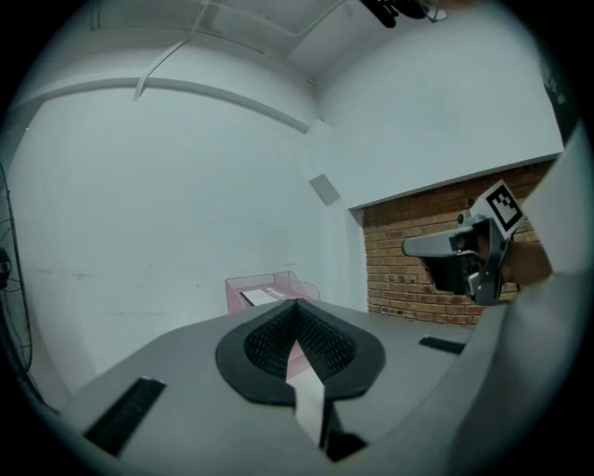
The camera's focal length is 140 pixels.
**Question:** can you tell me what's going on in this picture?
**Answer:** a fisheye view from a gripper shows its black textured fingers, a pinkish see-through container against a white wall, and another gripper device near a brick wall on the right.

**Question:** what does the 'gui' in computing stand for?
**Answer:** graphical user interface

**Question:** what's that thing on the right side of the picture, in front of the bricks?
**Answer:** it's a grey hand-held gripper device with a black and white square marker on it.

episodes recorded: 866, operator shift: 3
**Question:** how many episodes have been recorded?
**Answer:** 866 episodes have been recorded.

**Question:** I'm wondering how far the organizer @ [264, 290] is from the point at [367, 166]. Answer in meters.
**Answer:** 0.926 m

